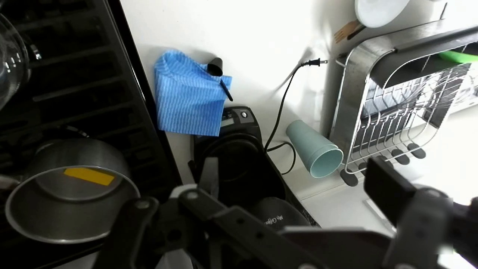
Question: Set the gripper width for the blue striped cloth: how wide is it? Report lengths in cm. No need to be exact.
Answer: 14 centimetres

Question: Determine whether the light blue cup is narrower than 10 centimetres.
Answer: yes

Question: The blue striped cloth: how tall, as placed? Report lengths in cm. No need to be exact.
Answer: 5 centimetres

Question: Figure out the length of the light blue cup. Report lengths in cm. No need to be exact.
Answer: 16 centimetres

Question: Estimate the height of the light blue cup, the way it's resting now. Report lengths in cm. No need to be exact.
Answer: 15 centimetres

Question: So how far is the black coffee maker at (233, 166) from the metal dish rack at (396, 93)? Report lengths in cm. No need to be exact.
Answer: 48 centimetres

